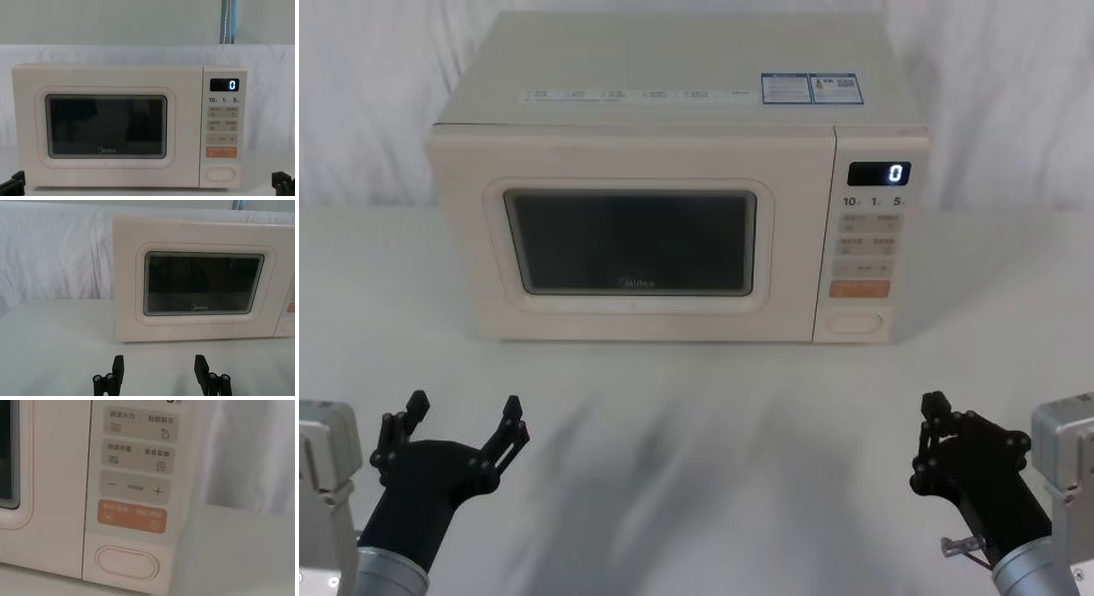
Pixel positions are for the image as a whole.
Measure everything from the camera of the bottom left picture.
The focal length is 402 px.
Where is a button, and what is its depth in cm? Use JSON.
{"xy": [128, 560], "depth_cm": 35.6}
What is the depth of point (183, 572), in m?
0.43
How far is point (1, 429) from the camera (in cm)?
34.5
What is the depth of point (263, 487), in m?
0.65
